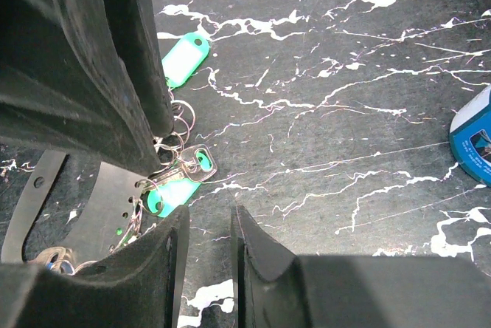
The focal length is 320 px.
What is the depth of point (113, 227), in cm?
19.9
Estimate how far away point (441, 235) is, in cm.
18.5
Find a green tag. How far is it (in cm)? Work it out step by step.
Position in the image: (181, 61)
Endpoints: (172, 49), (195, 69)
Size in the image = sqrt((195 - 172)^2 + (69 - 49)^2) = 30 px
Real size: about 2.3 cm
Distance = focal length * real size / size in the image = 320 * 2.3 / 30 = 24.5 cm
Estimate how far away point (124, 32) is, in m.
0.12
